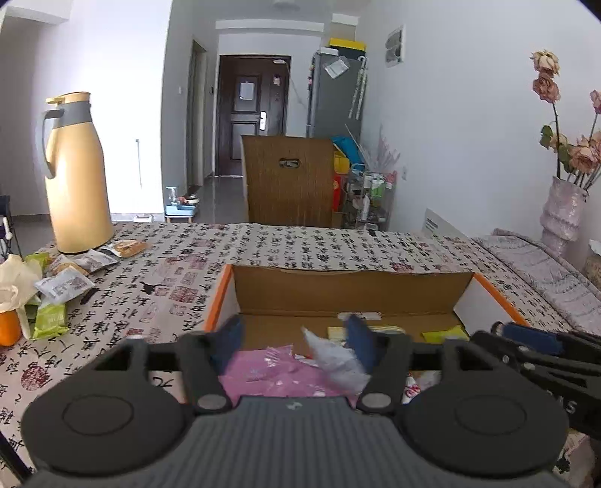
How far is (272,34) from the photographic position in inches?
137.67

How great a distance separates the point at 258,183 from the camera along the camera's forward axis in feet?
3.48

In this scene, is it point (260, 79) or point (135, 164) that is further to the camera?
point (260, 79)

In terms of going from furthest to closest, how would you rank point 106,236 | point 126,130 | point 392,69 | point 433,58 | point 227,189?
1. point 227,189
2. point 126,130
3. point 392,69
4. point 433,58
5. point 106,236

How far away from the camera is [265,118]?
421.5cm

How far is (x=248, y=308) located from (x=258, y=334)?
3.9cm

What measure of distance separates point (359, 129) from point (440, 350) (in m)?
3.07

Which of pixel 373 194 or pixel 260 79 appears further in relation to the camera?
pixel 260 79

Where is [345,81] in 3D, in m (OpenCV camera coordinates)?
(0.515, -1.775, 2.518)

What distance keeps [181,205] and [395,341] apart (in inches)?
110.41

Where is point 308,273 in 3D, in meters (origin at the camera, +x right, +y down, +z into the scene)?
(0.015, 0.025, 0.317)

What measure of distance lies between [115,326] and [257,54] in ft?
15.40

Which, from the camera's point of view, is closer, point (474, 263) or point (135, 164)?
point (474, 263)

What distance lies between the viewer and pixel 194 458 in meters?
0.04

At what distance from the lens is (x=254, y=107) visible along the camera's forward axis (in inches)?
162.20

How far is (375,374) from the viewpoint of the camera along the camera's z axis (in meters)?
0.07

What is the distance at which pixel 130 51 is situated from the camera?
1.79 metres

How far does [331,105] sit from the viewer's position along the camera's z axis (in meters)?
2.65

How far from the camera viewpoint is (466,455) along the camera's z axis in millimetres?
36

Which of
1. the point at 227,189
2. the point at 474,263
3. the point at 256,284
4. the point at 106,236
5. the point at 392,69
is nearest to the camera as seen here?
the point at 256,284

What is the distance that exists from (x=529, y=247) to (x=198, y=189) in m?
3.71

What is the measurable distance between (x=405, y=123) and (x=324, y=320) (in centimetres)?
185.8

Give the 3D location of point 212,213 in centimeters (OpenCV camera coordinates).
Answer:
(-86.1, -39.4, 282.0)
